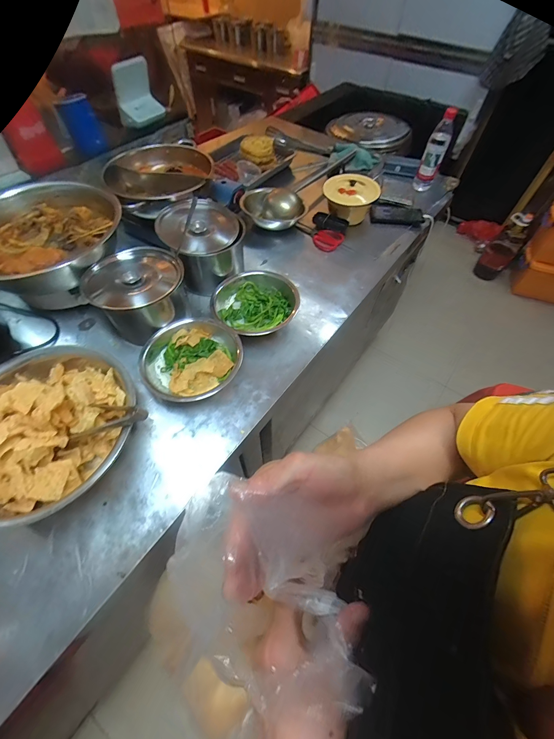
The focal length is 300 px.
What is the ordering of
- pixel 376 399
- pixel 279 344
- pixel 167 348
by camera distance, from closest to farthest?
pixel 167 348 < pixel 279 344 < pixel 376 399

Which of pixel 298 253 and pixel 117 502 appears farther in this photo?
pixel 298 253

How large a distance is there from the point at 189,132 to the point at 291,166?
44.1 centimetres

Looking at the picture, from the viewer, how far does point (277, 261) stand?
85.1 cm

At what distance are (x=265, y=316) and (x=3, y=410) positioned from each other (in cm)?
51.5

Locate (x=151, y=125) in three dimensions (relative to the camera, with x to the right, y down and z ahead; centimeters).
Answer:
(-41.4, -80.3, 99.3)

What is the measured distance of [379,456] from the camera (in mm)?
278

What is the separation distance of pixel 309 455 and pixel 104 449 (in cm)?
46.4

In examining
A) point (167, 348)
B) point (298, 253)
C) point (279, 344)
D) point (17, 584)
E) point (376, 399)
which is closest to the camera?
point (17, 584)

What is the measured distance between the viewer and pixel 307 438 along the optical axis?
1362 millimetres

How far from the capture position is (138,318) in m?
0.659

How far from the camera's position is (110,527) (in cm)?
49.7

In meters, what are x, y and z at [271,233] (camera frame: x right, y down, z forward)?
(-0.018, -0.446, 0.994)

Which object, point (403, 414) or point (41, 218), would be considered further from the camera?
point (403, 414)

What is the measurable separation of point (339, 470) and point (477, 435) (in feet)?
0.450

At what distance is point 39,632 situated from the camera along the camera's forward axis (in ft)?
1.412

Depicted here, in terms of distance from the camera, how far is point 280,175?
1287 millimetres

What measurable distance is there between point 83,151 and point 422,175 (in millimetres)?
1154

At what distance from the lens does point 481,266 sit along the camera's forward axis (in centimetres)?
213.6

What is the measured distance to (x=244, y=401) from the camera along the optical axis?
62.9 centimetres

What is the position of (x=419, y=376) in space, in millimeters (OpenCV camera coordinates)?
(742, 39, 1571)

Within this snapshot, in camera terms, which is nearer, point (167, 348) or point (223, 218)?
point (167, 348)

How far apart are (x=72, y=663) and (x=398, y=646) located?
3.555 ft
